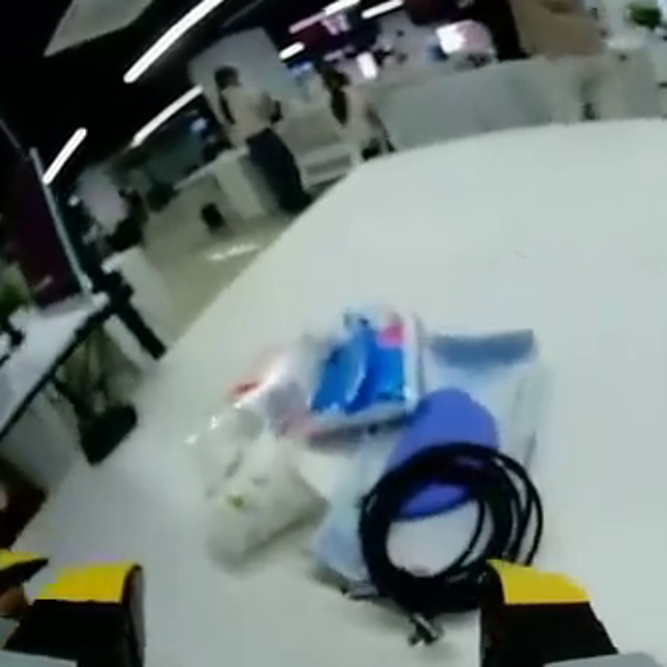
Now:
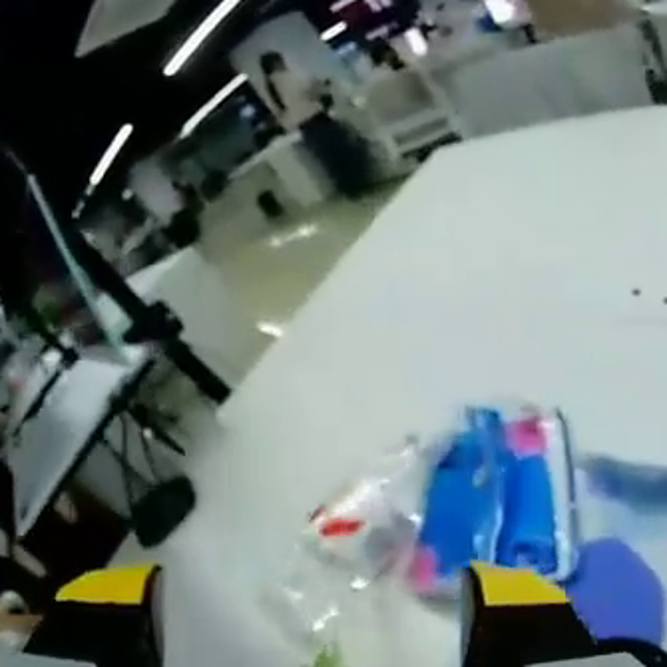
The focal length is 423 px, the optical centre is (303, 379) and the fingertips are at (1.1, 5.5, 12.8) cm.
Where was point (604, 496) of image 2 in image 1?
[445, 365]
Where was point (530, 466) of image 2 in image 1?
[389, 349]
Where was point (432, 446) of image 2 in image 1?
[320, 341]
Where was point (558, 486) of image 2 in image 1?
[409, 358]
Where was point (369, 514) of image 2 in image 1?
[268, 378]
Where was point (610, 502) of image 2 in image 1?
[449, 368]
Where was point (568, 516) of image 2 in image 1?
[416, 376]
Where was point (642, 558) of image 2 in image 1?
[475, 398]
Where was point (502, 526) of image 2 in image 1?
[364, 379]
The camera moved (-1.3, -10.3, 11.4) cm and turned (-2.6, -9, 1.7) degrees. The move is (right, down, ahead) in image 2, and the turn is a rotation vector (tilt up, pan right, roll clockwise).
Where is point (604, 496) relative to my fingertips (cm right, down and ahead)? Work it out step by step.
Match in image 1: (445, 365)
Lens distortion: too large to triangulate
Depth by eye ≈ 20.0 cm
Right of the camera ≈ 18.1 cm
Down from the camera ≈ 7.1 cm
Offset = (right, down, depth) - fingertips = (18.1, 7.1, 20.0) - (1.1, 5.5, 12.8) = (17.0, 1.6, 7.2) cm
Between the fingers? no
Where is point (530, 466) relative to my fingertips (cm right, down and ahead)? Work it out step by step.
Match in image 1: (389, 349)
Lens distortion: too large to triangulate
Depth by eye ≈ 24.1 cm
Right of the camera ≈ 14.7 cm
Down from the camera ≈ 5.6 cm
Offset = (right, down, depth) - fingertips = (14.7, 5.6, 24.1) - (1.1, 5.5, 12.8) = (13.6, 0.1, 11.3) cm
Between the fingers? no
